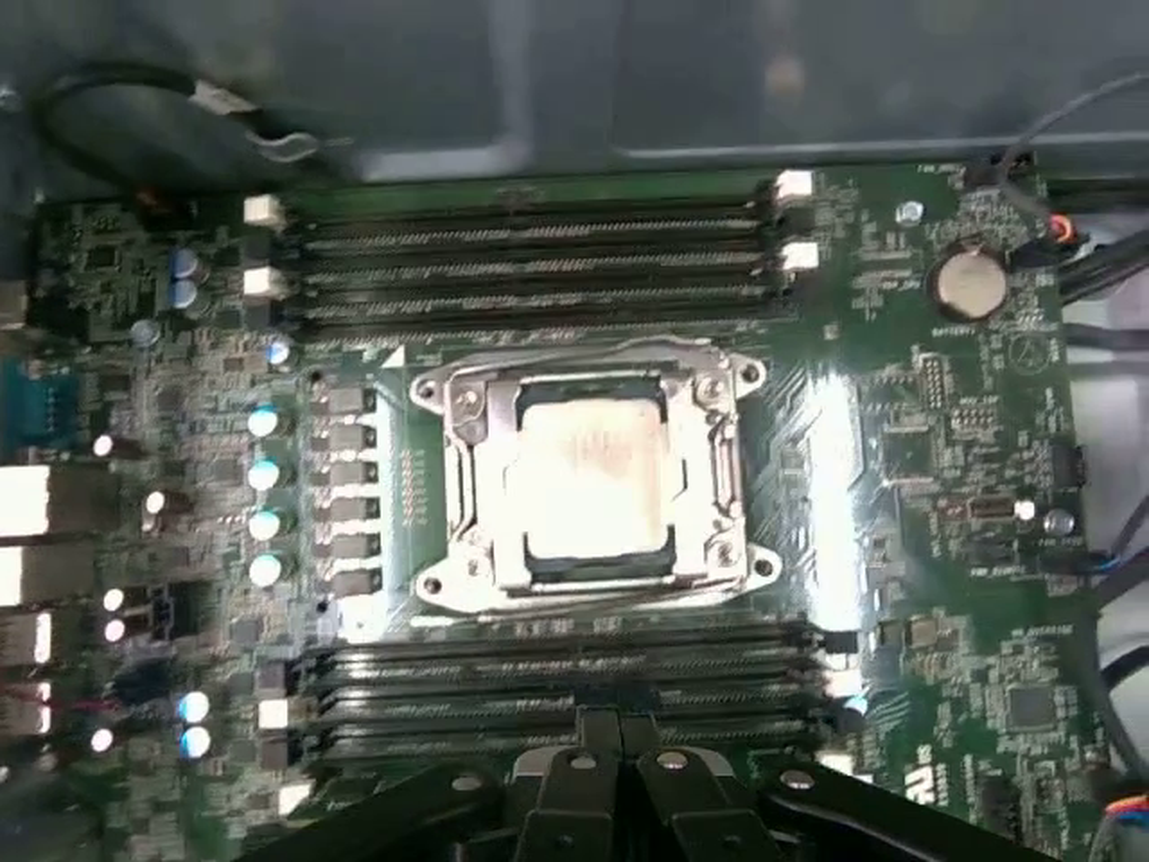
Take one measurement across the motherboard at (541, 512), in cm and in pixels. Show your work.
True size: about 29.1 cm
Opposite edges: (14, 515), (1080, 510)
Size in pixels = sqrt((1080 - 14)^2 + (515 - 510)^2) = 1066 px
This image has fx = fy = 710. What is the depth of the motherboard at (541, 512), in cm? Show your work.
Depth = focal length * true size / size in pixels = 710 * 29.1 / 1066 = 19.4 cm
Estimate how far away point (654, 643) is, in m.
0.201
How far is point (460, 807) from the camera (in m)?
0.102
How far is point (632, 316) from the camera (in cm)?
20.9
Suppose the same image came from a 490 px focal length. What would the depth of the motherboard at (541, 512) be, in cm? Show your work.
Depth = focal length * true size / size in pixels = 490 * 29.1 / 1066 = 13.4 cm
